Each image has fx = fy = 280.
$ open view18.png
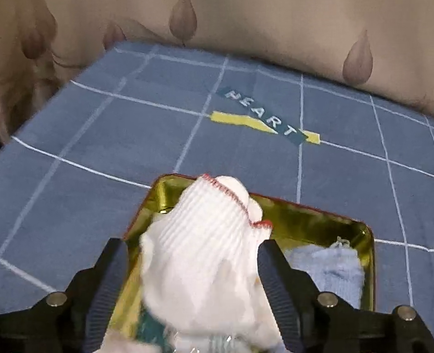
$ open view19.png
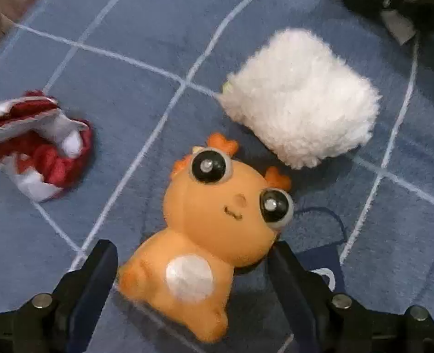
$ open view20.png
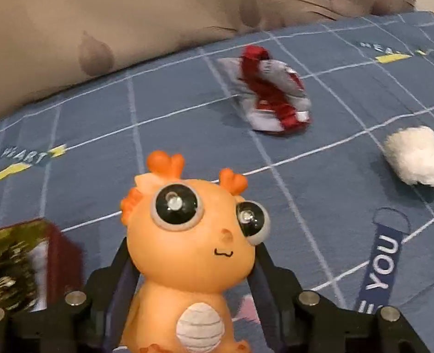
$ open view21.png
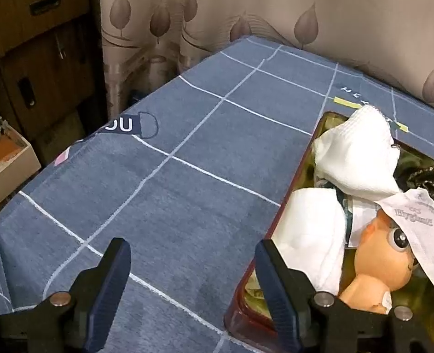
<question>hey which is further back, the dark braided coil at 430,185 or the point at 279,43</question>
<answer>The point at 279,43.</answer>
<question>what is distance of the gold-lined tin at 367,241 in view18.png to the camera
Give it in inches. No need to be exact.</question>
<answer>8 inches.</answer>
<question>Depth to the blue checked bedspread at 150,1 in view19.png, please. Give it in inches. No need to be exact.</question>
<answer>8 inches.</answer>
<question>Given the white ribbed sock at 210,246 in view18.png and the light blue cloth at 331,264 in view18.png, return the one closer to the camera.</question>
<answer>The white ribbed sock.</answer>
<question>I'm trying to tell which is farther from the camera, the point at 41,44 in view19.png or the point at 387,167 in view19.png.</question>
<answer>The point at 41,44 in view19.png.</answer>
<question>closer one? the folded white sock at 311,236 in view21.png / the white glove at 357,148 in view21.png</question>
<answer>The folded white sock.</answer>
